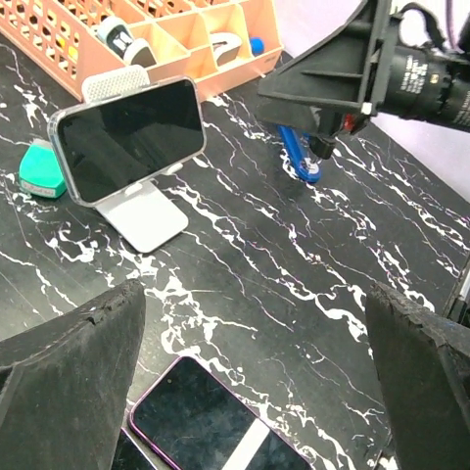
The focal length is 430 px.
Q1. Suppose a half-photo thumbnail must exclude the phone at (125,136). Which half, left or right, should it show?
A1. right

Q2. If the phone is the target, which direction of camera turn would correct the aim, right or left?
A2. left

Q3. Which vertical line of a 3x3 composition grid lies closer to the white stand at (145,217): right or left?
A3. left

